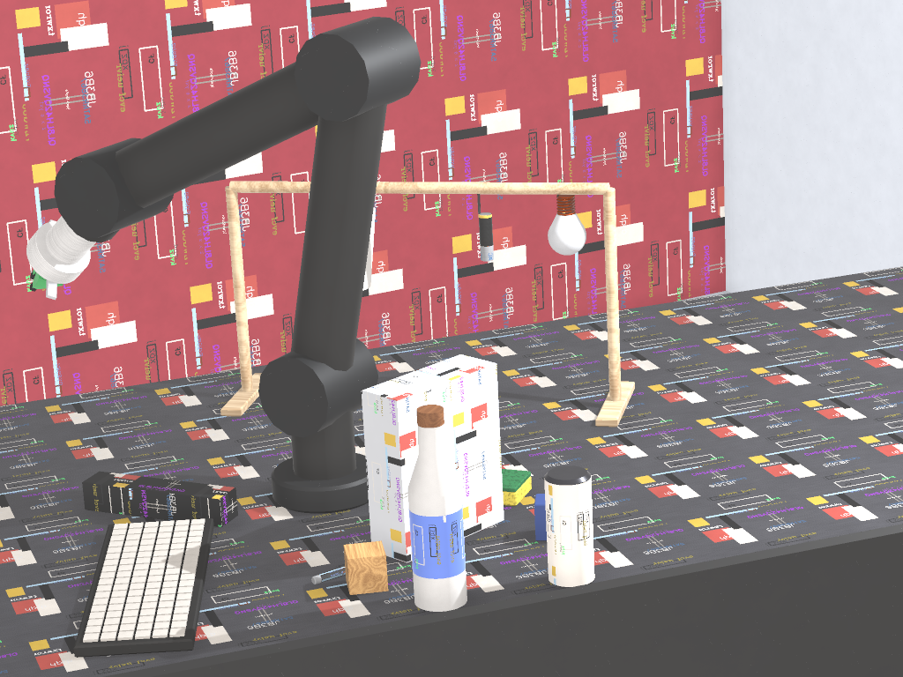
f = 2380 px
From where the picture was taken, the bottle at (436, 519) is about 8.7 feet away.
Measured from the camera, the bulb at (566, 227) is 10.6 feet away.
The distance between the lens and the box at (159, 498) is 9.8 feet.
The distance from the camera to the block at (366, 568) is 8.9 feet.
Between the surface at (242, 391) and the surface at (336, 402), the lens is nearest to the surface at (336, 402).
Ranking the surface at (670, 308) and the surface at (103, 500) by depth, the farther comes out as the surface at (670, 308).
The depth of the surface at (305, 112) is 9.3 feet.
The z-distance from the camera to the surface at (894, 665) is 8.4 feet.
